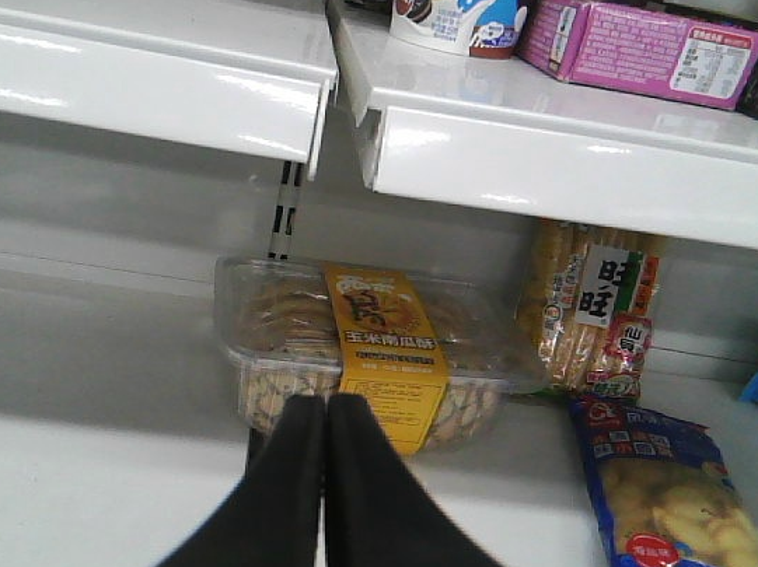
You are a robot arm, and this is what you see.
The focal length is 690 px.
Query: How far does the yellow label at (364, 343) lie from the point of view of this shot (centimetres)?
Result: ~47.7 centimetres.
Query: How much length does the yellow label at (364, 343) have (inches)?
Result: ~6.0 inches.
